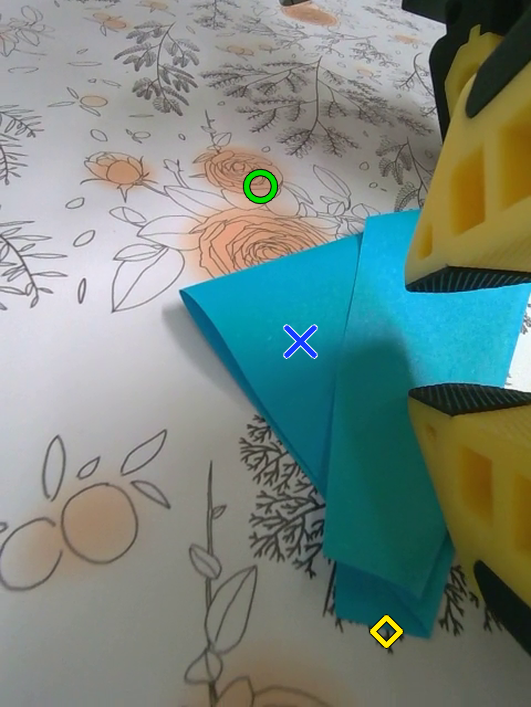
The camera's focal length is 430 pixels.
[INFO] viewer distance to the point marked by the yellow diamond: 6.5 centimeters
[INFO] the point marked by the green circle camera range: 13.8 centimeters
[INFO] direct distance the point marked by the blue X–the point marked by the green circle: 6.7 centimeters
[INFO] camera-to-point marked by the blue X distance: 9.6 centimeters
